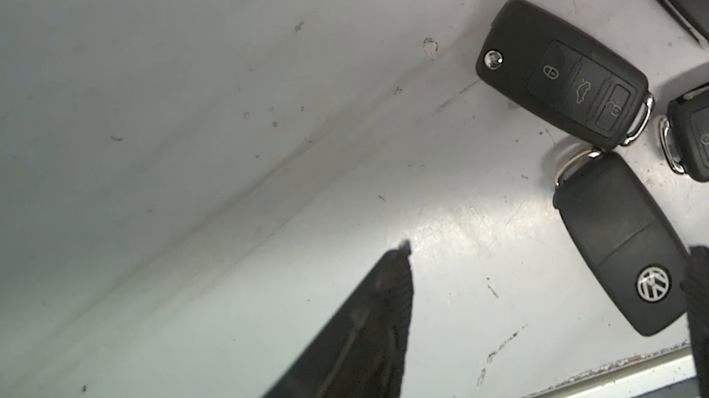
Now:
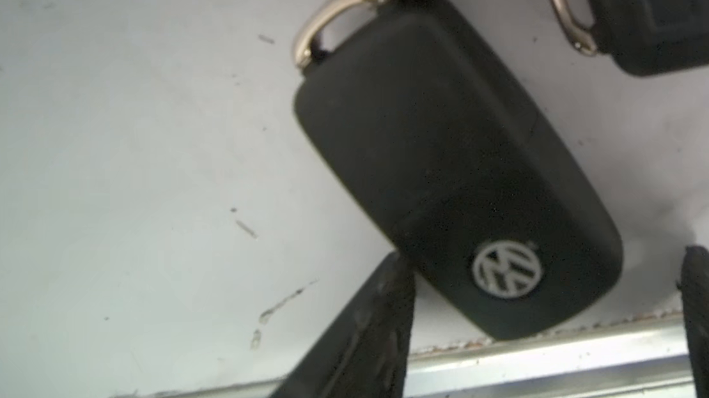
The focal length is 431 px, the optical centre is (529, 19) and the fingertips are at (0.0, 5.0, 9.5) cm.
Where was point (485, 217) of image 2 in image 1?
[642, 253]
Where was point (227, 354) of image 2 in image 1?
[459, 392]
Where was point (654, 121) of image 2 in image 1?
[704, 208]
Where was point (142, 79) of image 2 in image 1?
[457, 201]
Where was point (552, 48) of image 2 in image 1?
[660, 171]
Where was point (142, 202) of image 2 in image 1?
[438, 278]
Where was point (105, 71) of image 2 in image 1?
[440, 198]
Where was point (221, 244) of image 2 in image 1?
[477, 304]
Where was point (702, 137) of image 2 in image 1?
out of view
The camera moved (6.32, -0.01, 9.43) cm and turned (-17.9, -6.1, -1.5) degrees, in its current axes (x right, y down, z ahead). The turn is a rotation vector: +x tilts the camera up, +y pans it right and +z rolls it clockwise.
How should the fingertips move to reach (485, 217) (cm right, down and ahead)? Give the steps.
In image 1: (642, 253)
Lens distortion: small
With the camera's turn undone = (642, 253) rotated by (17.9, 6.1, 1.5) degrees = (673, 107)
Disparity in x = 673 - 485 = 188 px
Pixels from centre = 673 - 529 = 144 px
Depth = (focal length * move right - pixels from centre * move ahead) / disparity = (431 * 6.32 - 144 * 9.43) / 188 = (2723.92 - 1357.92) / 188 = 1366 / 188 = 7.3 cm
Right of the camera: about -0.7 cm
Down from the camera: about 3.1 cm
From the fingertips = (right, down, depth) - fingertips = (-0.7, 3.1, 7.3) - (0.0, 5.0, 9.5) = (-0.7, -1.9, -2.2) cm
Would the fingertips close on that exact spot? no
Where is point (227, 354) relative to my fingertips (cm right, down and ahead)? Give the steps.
In image 1: (459, 392)
Lens distortion: small
With the camera's turn undone = (459, 392) rotated by (17.9, 6.1, 1.5) degrees = (508, 198)
Disparity in x = 508 - 227 = 281 px
Pixels from centre = 508 - 529 = -21 px
Depth = (focal length * move right - pixels from centre * move ahead) / disparity = (431 * 6.32 - (-21) * 9.43) / 281 = (2723.92 - (-198.03)) / 281 = 2921.95 / 281 = 10.4 cm
Right of the camera: about -7.3 cm
Down from the camera: about 7.6 cm
From the fingertips = (right, down, depth) - fingertips = (-7.3, 7.6, 10.4) - (0.0, 5.0, 9.5) = (-7.3, 2.6, 0.9) cm
Would the fingertips close on that exact spot? no
